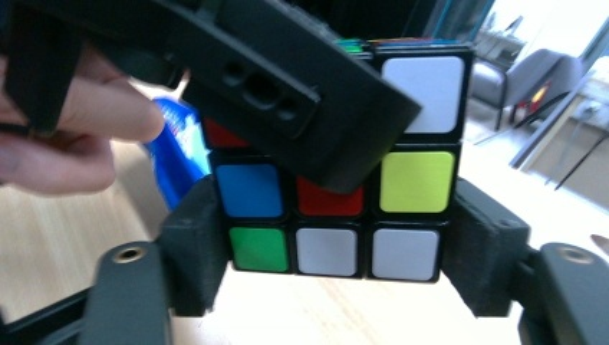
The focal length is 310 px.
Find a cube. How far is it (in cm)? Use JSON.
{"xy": [402, 209], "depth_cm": 7.7}
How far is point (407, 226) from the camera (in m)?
0.078
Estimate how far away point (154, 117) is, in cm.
12.3
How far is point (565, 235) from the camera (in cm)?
33.0
